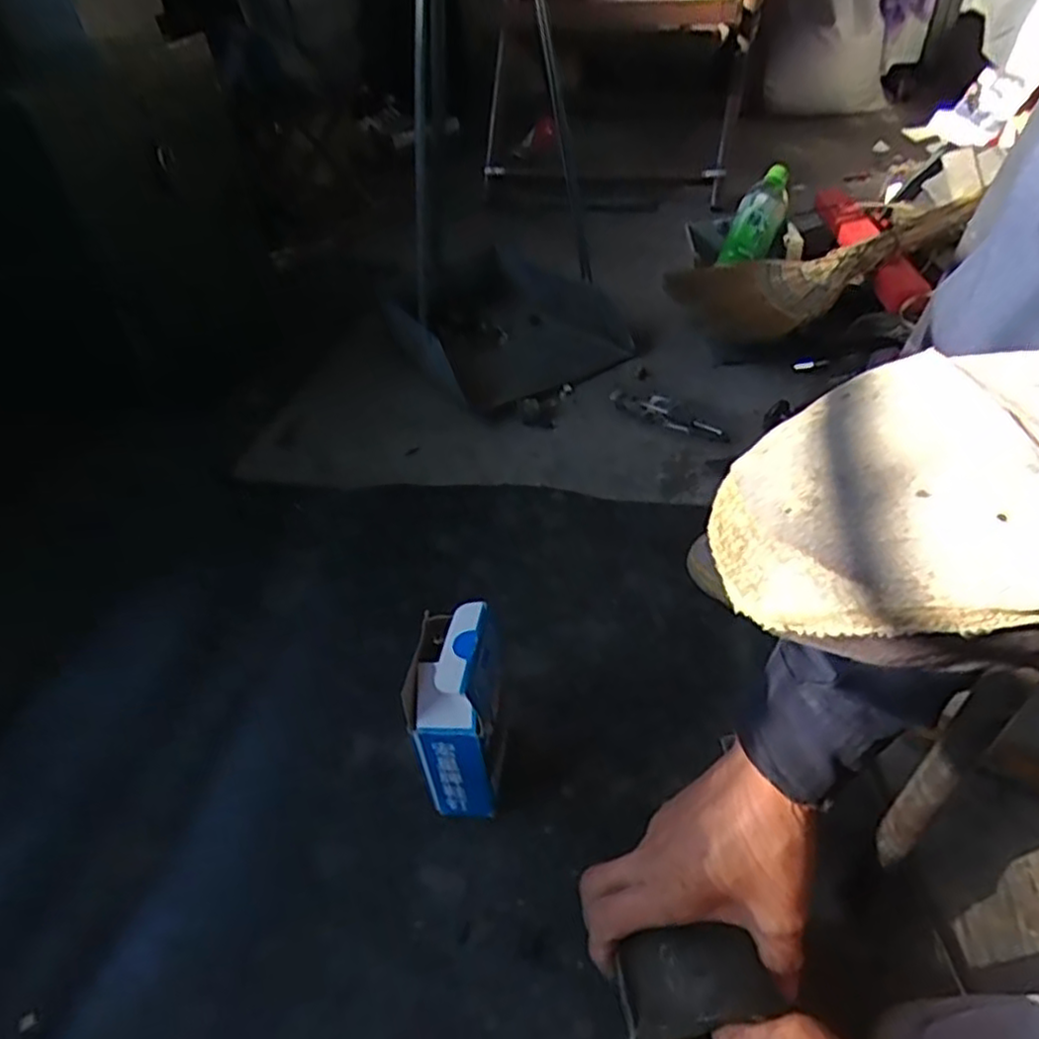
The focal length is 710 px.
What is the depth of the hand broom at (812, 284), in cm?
91.4
